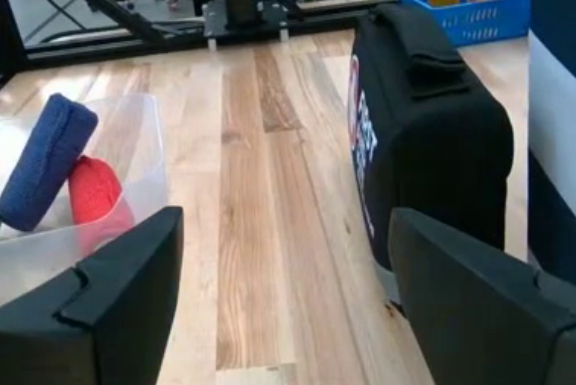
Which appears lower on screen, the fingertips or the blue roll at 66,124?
the fingertips
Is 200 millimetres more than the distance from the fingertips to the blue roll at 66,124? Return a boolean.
false
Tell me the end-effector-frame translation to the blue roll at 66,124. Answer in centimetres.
left 14.4 centimetres / down 6.2 centimetres / forward 25.7 centimetres
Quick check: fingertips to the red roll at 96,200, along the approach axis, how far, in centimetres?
21.8 centimetres
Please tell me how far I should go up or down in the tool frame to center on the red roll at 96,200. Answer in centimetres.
down 10.6 centimetres
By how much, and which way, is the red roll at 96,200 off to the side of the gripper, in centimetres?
left 11.4 centimetres
